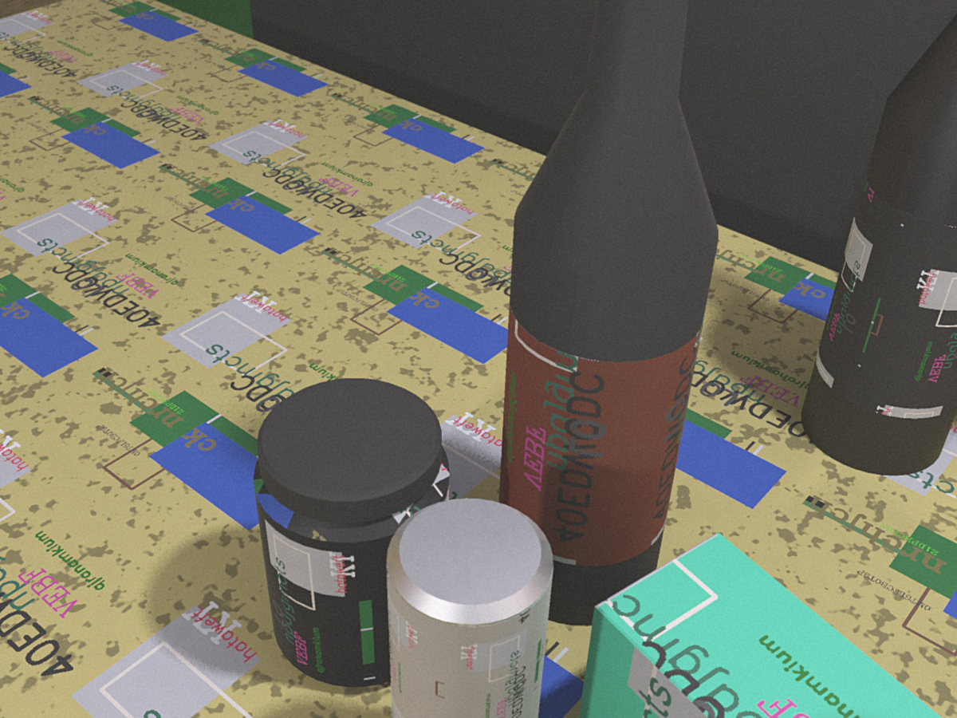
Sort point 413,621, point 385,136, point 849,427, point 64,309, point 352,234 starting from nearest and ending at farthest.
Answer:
point 413,621, point 849,427, point 64,309, point 352,234, point 385,136

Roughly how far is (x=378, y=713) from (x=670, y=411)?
17.4 cm

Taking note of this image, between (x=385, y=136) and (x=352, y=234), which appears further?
(x=385, y=136)

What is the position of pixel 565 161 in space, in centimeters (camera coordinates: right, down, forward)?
(3.0, -6.8, 37.6)

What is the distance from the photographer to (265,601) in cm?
49.4

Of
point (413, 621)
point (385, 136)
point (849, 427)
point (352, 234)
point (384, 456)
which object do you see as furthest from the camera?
point (385, 136)

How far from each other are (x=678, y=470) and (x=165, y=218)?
16.00 inches

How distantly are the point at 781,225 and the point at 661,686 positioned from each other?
2.134ft

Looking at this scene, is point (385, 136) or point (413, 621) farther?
point (385, 136)

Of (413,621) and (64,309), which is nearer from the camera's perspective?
(413,621)

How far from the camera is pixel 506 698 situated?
35.3cm

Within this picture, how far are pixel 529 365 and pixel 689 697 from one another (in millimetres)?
133

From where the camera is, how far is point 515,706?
14.14 inches

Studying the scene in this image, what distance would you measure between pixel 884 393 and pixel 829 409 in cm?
3.5

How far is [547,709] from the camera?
17.81 inches

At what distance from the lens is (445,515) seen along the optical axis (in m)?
0.354

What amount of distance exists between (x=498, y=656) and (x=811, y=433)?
31.2 cm

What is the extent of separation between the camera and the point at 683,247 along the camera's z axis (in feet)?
1.238

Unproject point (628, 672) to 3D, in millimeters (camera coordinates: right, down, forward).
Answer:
(54, 113, 391)

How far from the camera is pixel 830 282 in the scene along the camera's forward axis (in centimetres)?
71.8

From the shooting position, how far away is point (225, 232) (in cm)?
74.7

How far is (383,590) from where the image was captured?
0.419m

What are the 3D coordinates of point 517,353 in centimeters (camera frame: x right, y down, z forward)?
(1.5, -0.2, 42.1)
